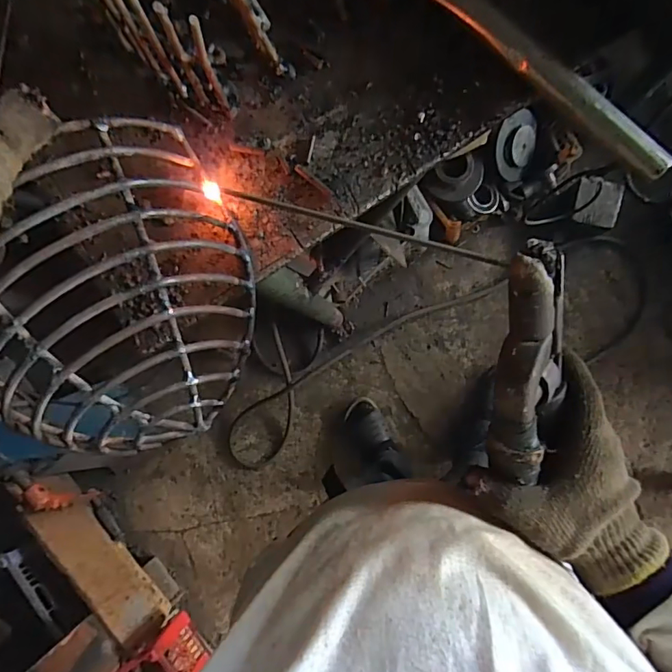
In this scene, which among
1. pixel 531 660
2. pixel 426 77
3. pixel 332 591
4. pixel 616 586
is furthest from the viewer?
pixel 426 77

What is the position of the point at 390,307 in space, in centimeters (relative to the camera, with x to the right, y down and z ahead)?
(14.1, -7.0, 124.3)

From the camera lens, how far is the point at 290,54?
370 millimetres

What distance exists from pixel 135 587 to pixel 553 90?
4.235 feet

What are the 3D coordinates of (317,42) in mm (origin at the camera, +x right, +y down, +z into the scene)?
(-12, -214, 368)

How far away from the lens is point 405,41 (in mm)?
353

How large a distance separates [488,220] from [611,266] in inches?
12.59

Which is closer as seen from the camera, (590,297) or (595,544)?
(595,544)

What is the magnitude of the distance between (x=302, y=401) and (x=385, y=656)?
1.030 meters

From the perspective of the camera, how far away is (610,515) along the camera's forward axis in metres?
0.303

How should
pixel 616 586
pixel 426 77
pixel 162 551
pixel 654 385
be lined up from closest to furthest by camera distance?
1. pixel 616 586
2. pixel 426 77
3. pixel 654 385
4. pixel 162 551

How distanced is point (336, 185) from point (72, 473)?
1209 millimetres

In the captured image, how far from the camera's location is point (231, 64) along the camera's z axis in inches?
14.70

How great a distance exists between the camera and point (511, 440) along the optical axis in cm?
29.3

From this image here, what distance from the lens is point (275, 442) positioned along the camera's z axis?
1.282 metres

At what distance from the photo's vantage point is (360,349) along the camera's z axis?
48.94 inches

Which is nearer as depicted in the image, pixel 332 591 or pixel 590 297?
pixel 332 591

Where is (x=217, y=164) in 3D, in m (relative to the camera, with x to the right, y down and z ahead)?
(-0.086, -0.125, 0.372)

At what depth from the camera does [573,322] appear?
3.936 ft

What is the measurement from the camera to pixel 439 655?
0.227 meters

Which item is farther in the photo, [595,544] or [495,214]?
[495,214]

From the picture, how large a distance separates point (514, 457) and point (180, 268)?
270 mm

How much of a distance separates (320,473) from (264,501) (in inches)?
6.66
